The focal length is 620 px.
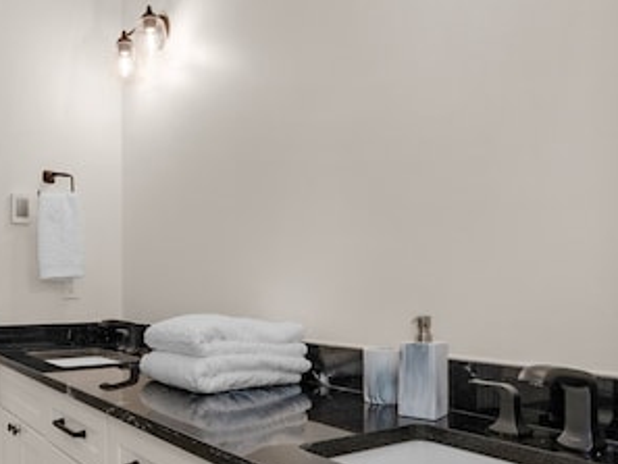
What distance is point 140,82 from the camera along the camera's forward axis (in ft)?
7.72

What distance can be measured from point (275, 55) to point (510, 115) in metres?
0.74

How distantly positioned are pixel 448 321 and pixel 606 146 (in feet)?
1.38

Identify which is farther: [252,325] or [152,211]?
[152,211]

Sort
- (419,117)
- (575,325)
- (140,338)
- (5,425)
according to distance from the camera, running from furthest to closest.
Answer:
(140,338)
(5,425)
(419,117)
(575,325)

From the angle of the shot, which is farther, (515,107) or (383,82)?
(383,82)

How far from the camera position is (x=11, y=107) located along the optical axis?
2.14 metres

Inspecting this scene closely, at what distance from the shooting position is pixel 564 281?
1169 mm

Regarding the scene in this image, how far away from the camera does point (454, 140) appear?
1339mm

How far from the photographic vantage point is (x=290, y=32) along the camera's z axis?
5.66ft

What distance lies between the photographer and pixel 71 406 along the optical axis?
138 cm

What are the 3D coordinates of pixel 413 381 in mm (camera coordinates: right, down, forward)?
(187, 289, 1223)

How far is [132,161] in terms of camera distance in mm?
2389

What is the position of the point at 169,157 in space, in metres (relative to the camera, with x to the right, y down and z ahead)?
(-0.51, -0.26, 2.17)

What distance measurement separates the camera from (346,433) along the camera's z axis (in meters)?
1.05

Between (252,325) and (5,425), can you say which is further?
(5,425)

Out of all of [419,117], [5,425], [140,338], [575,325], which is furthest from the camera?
[140,338]

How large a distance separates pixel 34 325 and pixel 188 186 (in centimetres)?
79

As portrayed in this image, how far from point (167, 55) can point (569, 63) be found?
56.8 inches

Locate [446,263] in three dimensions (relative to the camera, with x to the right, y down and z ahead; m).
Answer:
(0.26, 0.07, 1.34)

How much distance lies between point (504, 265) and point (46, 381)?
1093 millimetres

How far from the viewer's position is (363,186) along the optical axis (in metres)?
1.51

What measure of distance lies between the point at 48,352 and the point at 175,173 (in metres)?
0.77
